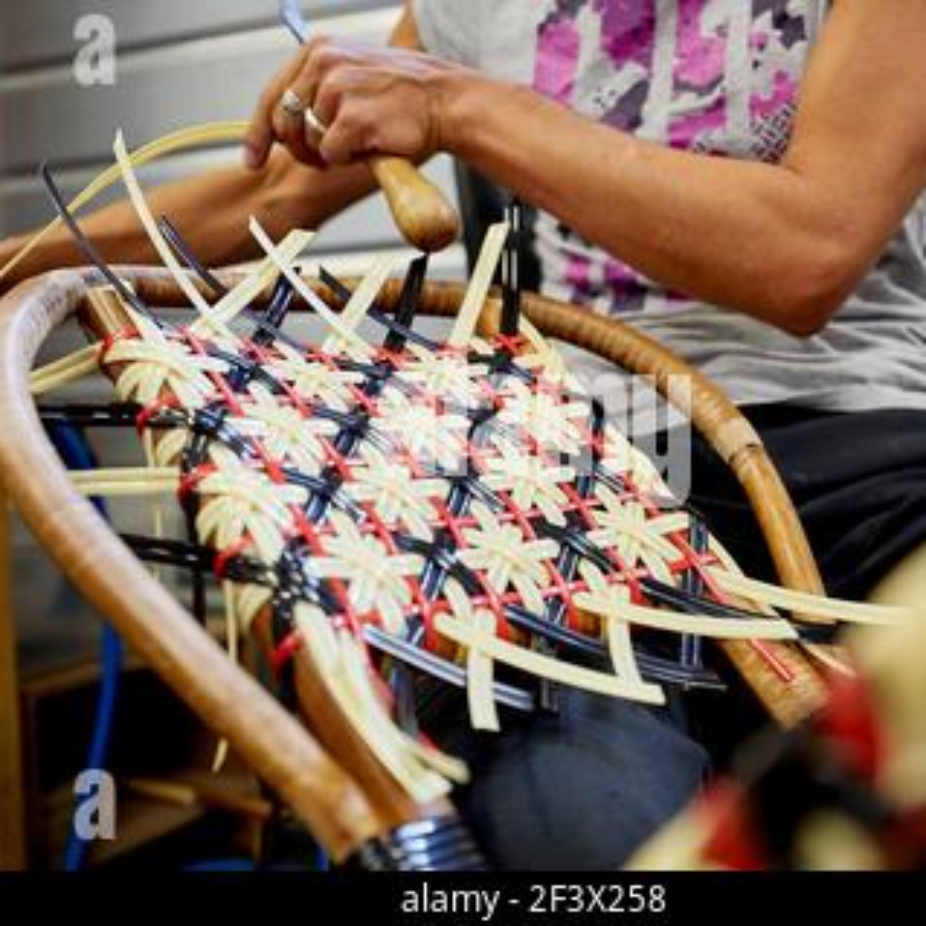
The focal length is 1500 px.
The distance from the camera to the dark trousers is 76.8 cm.
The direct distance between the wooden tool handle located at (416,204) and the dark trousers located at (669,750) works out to 34.4 cm.
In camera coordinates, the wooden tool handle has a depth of 87.5 cm.
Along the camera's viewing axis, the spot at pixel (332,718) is 64.5 cm out.
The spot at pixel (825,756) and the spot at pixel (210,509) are 31.6 cm apart.
